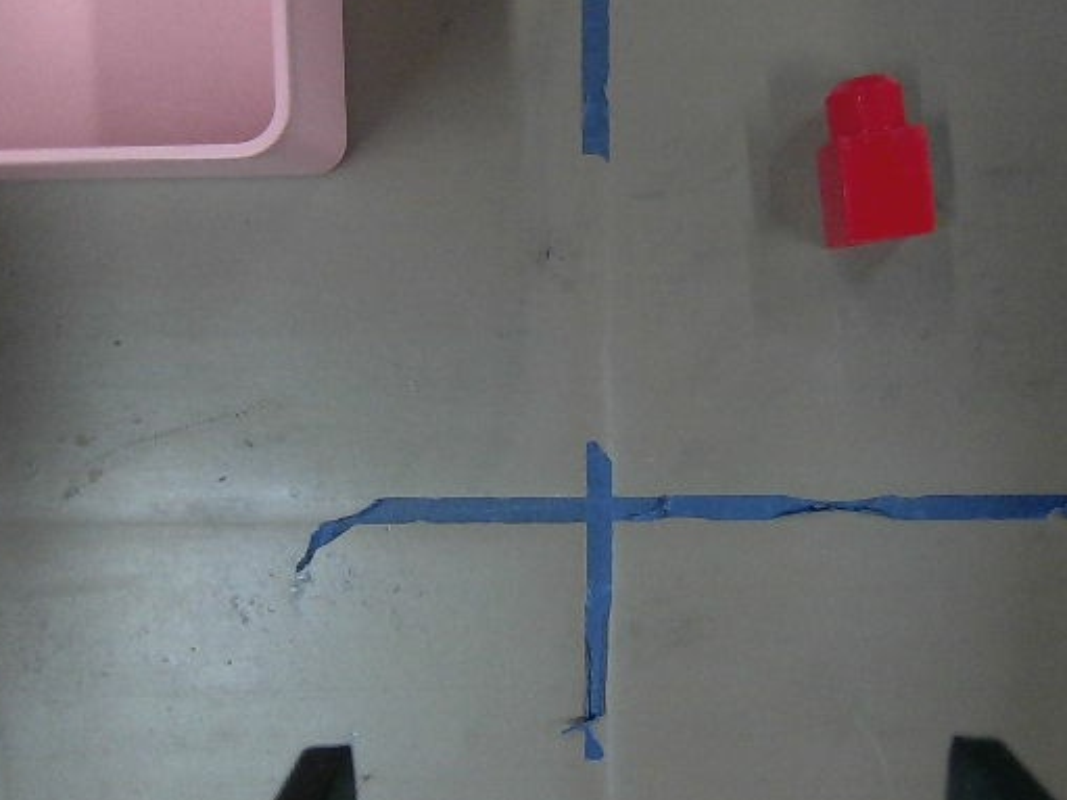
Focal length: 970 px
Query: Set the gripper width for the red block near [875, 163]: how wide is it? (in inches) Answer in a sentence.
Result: The red block near [875, 163] has a width of 1.5 in.
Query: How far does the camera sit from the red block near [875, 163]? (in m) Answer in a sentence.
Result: The z-distance from the camera to the red block near [875, 163] is 0.329 m.
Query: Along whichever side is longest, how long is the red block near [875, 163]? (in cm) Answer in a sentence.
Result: The real-world length of the red block near [875, 163] comes to approximately 5.8 cm.
